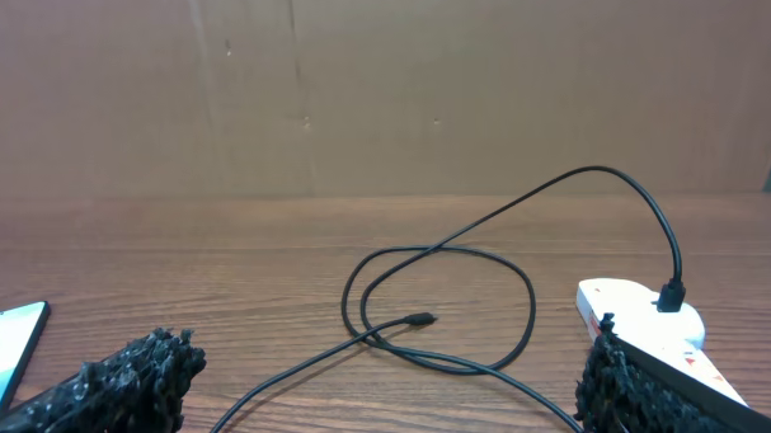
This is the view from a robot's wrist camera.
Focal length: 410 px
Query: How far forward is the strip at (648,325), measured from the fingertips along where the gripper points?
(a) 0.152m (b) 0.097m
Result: a
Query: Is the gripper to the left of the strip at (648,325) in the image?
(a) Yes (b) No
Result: a
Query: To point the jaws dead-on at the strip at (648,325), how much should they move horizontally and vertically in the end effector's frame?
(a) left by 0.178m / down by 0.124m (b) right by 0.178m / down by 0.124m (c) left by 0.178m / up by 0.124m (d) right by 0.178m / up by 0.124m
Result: b
